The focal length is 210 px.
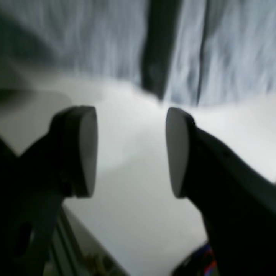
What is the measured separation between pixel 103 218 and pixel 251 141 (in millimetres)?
283

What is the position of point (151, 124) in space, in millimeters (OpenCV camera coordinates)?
(12, -12, 196)

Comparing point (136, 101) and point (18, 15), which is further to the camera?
point (136, 101)

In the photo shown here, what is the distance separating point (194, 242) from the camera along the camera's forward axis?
0.583 meters

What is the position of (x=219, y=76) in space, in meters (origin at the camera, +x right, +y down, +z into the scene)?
(0.079, -0.060, 0.207)

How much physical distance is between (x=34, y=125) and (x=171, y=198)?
0.248m

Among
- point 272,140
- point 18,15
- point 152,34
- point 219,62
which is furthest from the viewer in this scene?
point 272,140

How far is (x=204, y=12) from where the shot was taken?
0.505 feet

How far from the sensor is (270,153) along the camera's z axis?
0.486 metres

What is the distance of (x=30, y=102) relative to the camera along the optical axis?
0.122 meters

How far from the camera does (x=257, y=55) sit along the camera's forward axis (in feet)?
0.733

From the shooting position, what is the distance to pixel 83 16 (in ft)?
0.364

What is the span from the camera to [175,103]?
19.6cm

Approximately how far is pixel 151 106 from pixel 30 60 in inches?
3.95

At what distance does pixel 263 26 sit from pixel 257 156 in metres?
0.303

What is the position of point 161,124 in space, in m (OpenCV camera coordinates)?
(0.022, -0.013, 0.204)

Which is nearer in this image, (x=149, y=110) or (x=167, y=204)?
(x=149, y=110)

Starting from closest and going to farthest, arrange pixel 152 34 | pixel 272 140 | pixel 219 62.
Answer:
pixel 152 34
pixel 219 62
pixel 272 140

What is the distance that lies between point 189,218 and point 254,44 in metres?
0.343

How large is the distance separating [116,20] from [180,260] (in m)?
0.667

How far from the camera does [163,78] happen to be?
169mm

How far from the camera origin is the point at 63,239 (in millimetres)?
569
